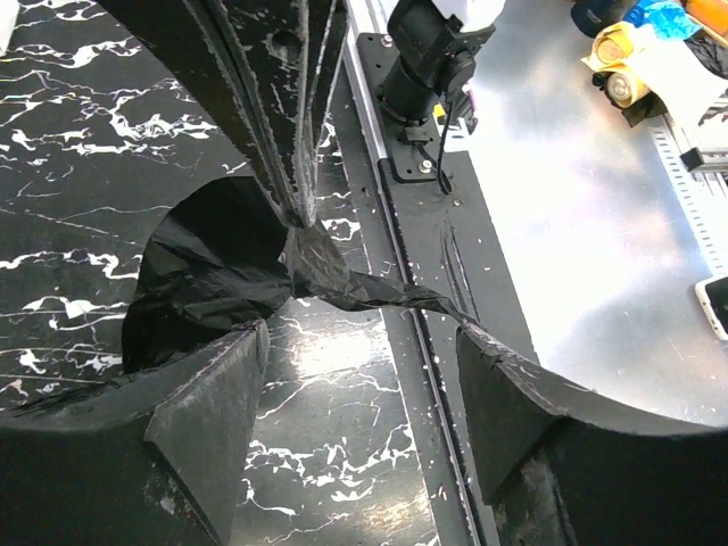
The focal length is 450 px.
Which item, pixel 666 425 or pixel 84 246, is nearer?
pixel 666 425

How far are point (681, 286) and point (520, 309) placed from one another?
0.275 meters

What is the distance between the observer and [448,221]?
1.609 ft

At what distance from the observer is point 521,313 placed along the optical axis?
48.2 centimetres

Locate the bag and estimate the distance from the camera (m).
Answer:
(216, 284), 0.367 m

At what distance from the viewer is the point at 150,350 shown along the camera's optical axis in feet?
1.137

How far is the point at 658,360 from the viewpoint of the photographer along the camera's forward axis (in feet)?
1.741

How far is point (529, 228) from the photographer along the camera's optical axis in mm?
530

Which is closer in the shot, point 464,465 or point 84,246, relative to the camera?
point 84,246

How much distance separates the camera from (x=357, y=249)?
446mm

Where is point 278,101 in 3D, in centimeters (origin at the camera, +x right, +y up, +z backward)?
(-2.4, 4.8, -12.2)

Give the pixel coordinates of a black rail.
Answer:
(404,228)

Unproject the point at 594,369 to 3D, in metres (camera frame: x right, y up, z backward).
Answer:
(0.256, -0.103, -0.494)

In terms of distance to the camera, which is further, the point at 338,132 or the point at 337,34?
the point at 338,132

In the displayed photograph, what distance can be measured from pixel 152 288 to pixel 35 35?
27.5 centimetres

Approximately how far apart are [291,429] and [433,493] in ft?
0.470

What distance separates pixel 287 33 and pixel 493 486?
0.118 metres

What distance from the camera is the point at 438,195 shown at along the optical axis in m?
0.497

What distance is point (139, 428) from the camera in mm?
70
